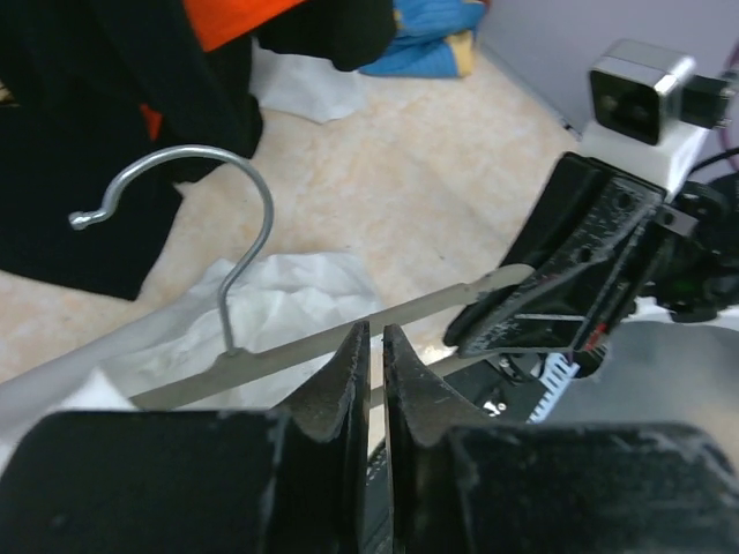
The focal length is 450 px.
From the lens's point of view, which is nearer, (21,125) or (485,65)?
(21,125)

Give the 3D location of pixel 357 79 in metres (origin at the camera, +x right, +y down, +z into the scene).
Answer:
(-0.023, -0.256, 0.579)

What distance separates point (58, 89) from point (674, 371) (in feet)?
2.326

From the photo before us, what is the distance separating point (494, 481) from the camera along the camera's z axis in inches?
1.23

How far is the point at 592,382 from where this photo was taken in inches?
22.12

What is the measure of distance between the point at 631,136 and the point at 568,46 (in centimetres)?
46.2

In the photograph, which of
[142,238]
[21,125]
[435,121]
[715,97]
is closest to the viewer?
[715,97]

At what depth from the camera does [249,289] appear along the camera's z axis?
0.498 m

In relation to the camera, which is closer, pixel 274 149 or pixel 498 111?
pixel 274 149

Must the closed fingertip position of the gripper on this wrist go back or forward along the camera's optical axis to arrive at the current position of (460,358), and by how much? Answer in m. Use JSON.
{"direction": "forward", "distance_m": 0.088}

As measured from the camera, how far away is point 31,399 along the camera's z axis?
1.444ft

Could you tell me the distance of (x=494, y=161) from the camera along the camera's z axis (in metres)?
0.618

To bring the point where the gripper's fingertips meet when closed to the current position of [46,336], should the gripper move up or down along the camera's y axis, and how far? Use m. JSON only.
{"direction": "down", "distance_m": 0.042}

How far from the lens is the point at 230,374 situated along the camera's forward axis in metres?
0.180

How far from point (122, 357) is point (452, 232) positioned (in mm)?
400

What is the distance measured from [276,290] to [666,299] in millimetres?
367

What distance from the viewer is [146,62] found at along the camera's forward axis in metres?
0.242

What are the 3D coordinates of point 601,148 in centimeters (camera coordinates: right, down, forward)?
(12.7, -7.3, 25.2)

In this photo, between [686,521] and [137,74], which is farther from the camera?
[137,74]

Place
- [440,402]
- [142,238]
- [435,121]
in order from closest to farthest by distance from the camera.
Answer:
[440,402] < [142,238] < [435,121]

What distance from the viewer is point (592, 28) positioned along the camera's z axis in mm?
578

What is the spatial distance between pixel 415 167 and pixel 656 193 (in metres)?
0.393

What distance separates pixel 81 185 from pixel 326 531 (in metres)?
0.517

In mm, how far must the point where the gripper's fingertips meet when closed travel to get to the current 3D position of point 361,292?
389

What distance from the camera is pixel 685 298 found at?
325mm

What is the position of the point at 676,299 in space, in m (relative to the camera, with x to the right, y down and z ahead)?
(0.223, 0.016, 0.331)

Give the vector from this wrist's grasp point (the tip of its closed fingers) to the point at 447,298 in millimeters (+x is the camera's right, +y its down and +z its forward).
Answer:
(35, -9, 74)
